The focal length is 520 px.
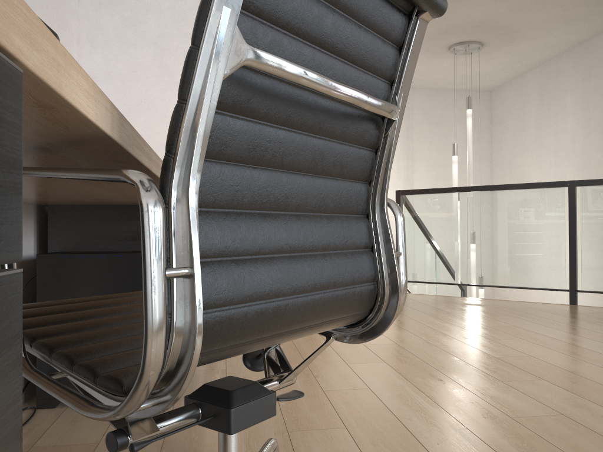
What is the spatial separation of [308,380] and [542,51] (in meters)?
5.58

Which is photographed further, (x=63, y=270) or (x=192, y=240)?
(x=63, y=270)

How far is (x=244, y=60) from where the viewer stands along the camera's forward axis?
577 millimetres

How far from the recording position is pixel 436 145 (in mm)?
7712

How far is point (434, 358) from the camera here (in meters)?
2.46

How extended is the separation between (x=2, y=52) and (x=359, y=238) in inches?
25.7

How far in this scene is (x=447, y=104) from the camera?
7.75 m

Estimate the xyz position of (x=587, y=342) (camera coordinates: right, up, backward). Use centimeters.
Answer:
(152, -62, -278)

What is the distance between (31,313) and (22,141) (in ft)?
1.89

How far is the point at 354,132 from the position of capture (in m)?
0.84

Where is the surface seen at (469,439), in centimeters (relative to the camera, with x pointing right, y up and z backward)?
(48, -61, -150)

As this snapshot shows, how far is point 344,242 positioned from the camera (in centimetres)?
85

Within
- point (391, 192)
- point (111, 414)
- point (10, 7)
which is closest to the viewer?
point (10, 7)

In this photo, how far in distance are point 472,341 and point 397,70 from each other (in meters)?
2.26

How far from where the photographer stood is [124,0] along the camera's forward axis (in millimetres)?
2654

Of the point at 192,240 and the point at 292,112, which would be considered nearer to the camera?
the point at 192,240

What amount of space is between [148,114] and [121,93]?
0.17 m

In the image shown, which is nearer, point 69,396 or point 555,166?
point 69,396

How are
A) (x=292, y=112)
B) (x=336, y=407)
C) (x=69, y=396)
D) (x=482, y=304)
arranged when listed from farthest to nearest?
(x=482, y=304) > (x=336, y=407) > (x=292, y=112) > (x=69, y=396)

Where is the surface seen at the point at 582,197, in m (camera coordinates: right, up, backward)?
(2.25, 0.23, -4.18)

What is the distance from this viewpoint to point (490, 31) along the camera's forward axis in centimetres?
550

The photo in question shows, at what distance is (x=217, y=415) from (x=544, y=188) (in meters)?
4.18

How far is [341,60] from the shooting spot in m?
0.76
